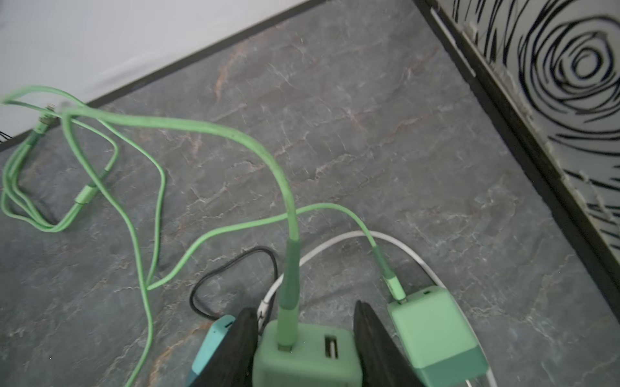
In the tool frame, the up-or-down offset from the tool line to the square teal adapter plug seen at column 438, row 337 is 1.9 inches down.
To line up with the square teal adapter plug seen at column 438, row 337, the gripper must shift right.
